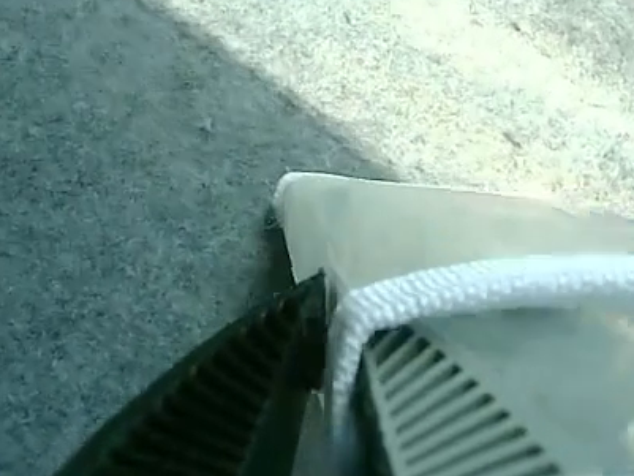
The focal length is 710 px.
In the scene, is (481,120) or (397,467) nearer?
(397,467)

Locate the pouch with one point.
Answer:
(538, 263)

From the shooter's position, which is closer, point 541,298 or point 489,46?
point 541,298

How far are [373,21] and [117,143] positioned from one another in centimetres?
13.1

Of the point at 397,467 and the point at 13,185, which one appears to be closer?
the point at 397,467

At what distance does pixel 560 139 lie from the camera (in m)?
0.322

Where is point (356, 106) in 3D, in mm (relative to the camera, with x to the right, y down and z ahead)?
(18, -60, 324)

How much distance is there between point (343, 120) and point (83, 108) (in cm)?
11.7

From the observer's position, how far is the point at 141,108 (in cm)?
32.3

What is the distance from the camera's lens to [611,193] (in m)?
0.317

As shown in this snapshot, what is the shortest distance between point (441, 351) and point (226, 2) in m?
0.265

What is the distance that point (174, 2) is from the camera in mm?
332

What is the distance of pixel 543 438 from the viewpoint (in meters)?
0.089

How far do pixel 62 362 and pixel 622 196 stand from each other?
25.2cm

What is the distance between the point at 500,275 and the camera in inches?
4.36

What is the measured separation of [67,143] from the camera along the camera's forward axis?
32.0 cm

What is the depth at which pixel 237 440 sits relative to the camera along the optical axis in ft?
0.314

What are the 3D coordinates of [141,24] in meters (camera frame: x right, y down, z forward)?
(-0.081, -0.099, 0.330)
